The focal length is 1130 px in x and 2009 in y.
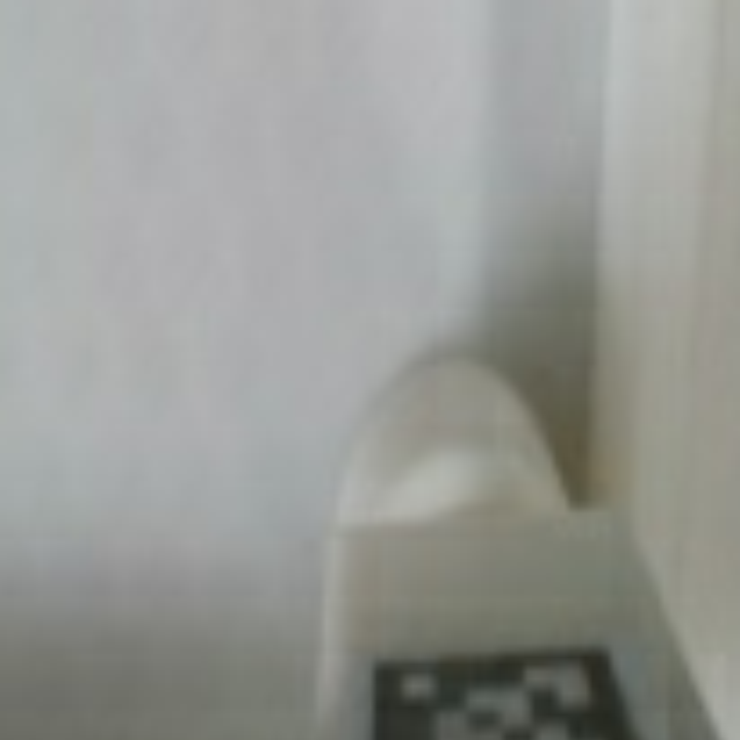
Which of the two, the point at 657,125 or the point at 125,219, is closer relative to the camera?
the point at 657,125

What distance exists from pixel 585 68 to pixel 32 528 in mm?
82

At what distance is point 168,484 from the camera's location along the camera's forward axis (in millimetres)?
157

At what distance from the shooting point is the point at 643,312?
13.2cm

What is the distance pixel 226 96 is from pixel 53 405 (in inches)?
1.30

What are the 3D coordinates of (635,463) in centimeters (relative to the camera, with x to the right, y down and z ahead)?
(3.2, 0.6, 13.5)

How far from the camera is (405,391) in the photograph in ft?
0.51

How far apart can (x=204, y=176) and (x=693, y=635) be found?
0.233 ft

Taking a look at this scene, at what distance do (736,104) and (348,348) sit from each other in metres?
0.06

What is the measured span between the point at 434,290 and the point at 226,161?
1.15 inches

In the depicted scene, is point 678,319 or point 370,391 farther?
point 370,391

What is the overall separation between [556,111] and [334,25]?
1.19 inches

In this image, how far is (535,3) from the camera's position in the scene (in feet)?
0.49

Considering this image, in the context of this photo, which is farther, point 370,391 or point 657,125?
point 370,391

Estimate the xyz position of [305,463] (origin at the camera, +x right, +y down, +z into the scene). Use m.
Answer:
(-0.009, 0.007, 0.158)

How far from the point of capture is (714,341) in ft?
0.43

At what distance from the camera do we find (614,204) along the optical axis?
0.15m

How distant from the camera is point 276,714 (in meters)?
0.16

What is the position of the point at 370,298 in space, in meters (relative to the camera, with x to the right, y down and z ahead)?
(0.000, -0.005, 0.155)

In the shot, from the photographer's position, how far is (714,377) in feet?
0.44

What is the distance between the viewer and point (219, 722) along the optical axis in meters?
0.16
